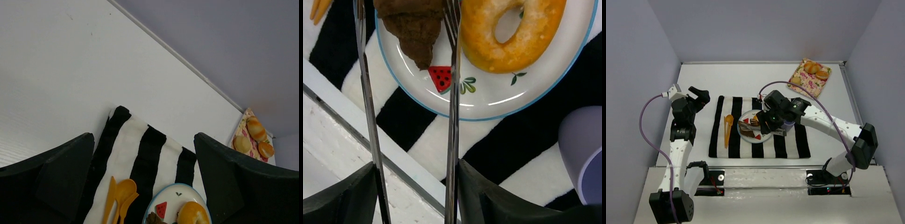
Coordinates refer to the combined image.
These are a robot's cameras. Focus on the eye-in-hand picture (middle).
The TCP must translate sideways to align with the plate at pixel (x=487, y=95), by 72 mm right.
Measured at the fingertips, my distance to the brown croissant at pixel (x=413, y=22) is 126 mm.
The camera is separated from the plate at pixel (x=487, y=95) by 243 mm.
